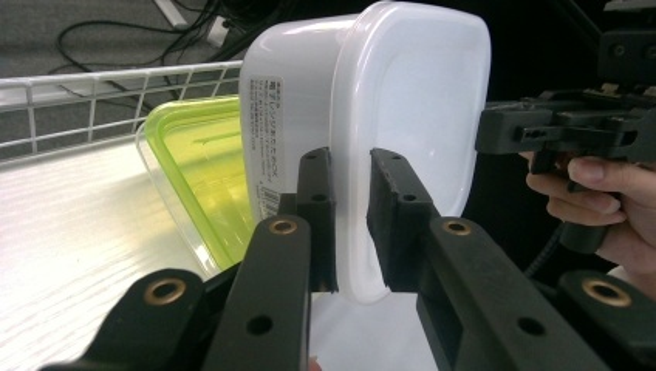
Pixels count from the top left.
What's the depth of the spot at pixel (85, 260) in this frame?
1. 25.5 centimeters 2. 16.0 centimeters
2
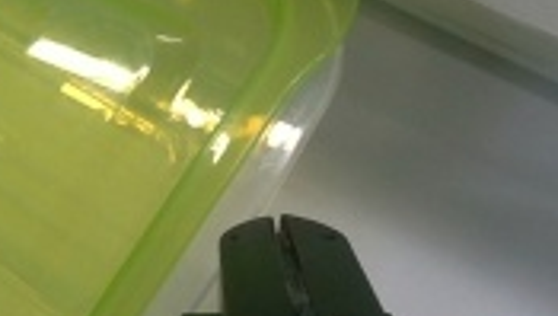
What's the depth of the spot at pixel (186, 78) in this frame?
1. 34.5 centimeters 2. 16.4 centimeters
2
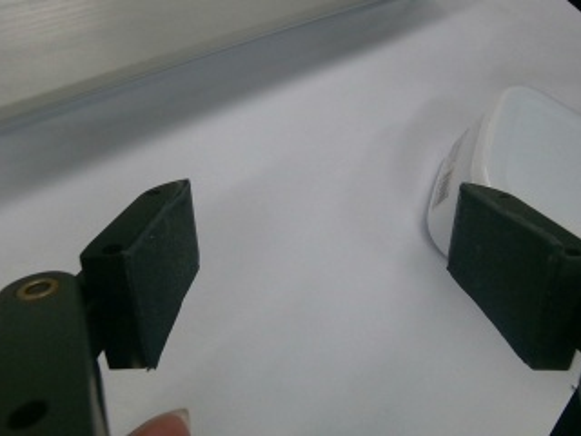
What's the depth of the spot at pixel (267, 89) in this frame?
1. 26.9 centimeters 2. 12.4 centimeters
1
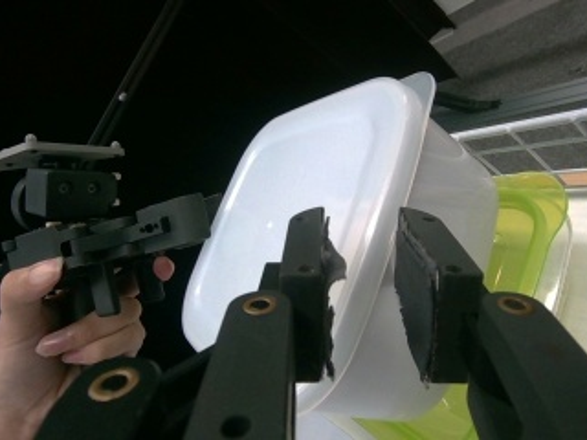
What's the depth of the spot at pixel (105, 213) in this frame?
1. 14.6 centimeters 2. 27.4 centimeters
2
